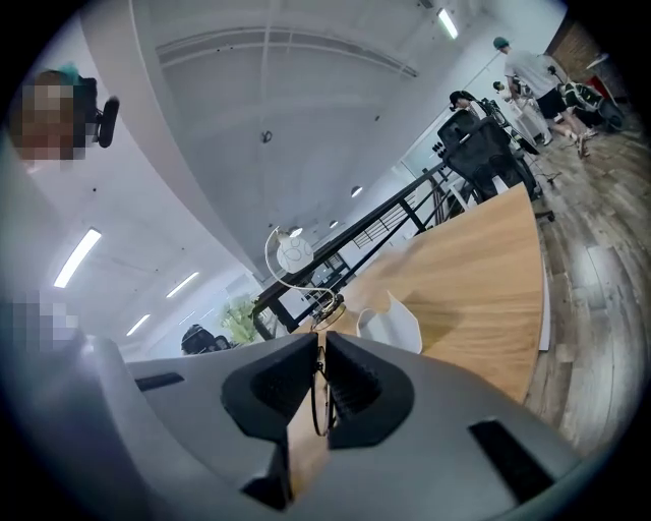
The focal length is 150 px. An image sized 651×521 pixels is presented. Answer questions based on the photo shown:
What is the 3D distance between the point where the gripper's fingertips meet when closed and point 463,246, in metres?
0.426

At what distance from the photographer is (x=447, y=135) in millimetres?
776

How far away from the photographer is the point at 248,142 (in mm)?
2306

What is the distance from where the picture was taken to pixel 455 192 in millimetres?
1530

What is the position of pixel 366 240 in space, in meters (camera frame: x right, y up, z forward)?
(2.003, 0.674, 7.215)

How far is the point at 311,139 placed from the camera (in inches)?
121.68

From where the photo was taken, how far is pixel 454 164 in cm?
88.6

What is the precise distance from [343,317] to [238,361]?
47.7 cm

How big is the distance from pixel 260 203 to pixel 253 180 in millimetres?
795

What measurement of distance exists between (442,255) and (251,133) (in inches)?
129.29

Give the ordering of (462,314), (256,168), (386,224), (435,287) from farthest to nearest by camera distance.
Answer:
(386,224)
(256,168)
(435,287)
(462,314)

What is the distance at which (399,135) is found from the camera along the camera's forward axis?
4.138 meters

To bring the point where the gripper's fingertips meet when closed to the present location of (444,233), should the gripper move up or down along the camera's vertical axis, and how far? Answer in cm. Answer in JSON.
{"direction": "up", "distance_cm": 13.0}

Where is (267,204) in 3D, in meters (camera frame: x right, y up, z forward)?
(-1.641, 1.431, 4.064)

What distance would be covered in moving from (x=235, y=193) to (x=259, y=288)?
3.082 metres

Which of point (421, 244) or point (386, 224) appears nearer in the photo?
point (421, 244)

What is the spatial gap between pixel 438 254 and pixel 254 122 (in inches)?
126.61

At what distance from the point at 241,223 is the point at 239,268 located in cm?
175.3

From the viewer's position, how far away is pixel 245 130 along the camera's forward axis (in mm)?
2056

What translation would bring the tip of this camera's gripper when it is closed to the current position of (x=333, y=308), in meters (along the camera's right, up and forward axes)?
(0.036, -0.146, 0.437)

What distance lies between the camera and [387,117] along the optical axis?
3265mm

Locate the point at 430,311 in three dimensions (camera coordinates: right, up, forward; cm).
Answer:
(19.2, -10.4, 23.7)

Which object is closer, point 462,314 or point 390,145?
point 462,314

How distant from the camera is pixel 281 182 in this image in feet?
12.243

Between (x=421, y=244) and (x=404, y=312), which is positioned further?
(x=421, y=244)

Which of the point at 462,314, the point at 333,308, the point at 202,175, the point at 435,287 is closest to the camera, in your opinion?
the point at 462,314

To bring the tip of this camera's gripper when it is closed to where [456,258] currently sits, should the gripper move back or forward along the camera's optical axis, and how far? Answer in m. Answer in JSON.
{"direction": "forward", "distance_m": 0.197}
